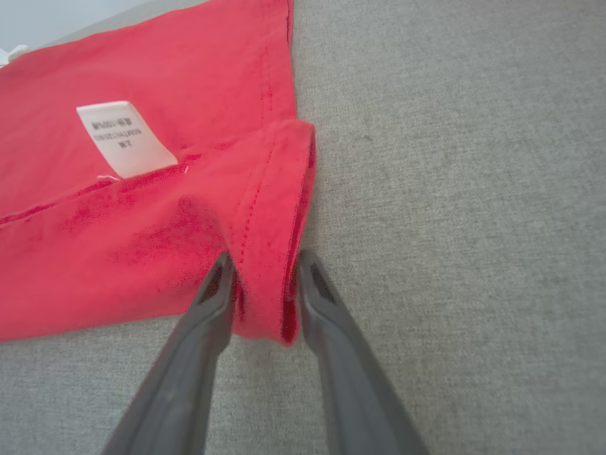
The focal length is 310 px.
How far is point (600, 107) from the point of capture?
11.7 centimetres

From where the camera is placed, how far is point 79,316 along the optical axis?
125 mm

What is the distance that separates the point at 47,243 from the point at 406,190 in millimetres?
166

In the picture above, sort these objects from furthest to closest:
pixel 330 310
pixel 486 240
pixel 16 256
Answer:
pixel 16 256
pixel 486 240
pixel 330 310

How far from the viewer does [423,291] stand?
0.100 metres

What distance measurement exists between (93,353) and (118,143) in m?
0.090

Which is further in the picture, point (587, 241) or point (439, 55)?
point (439, 55)

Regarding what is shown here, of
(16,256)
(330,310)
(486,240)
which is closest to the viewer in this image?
(330,310)

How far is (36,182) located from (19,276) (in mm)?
55

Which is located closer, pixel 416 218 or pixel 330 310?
pixel 330 310

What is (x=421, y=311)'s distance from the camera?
3.88 inches

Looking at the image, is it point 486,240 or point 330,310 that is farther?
point 486,240

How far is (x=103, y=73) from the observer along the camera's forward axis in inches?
7.37

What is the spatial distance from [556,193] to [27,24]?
0.677m

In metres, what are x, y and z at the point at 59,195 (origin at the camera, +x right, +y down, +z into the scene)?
(-0.127, -0.017, 0.151)

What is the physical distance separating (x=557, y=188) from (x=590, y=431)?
0.071m

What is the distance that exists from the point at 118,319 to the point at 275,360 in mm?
72

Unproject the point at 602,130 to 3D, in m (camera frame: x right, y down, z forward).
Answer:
(0.105, -0.034, 0.113)

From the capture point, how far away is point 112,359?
0.396 ft

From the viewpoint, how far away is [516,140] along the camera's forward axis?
0.116 metres

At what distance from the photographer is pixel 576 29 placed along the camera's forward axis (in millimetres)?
135

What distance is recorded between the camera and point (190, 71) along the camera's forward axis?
0.171 metres

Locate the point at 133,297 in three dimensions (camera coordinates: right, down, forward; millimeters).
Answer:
(-68, 28, 120)
